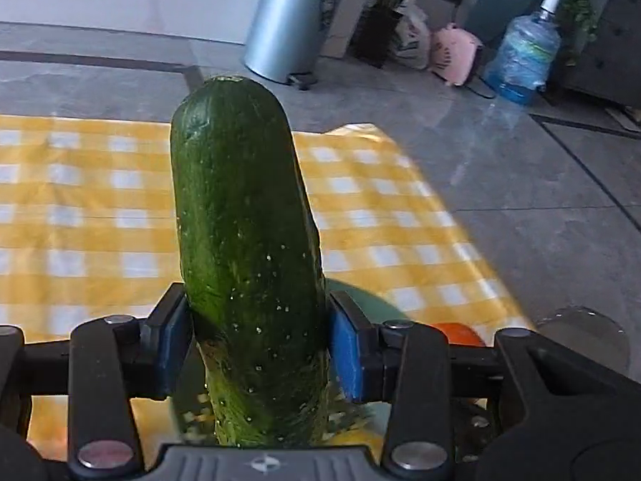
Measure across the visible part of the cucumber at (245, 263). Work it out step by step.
Physical size ≈ 3.4 cm
Edge pixels: (182, 273), (319, 253)
Size in the image = √((319 − 182)² + (273 − 253)²) = 138 px
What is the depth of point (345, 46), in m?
2.026
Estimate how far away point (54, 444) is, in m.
0.290
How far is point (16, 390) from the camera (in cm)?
8.2
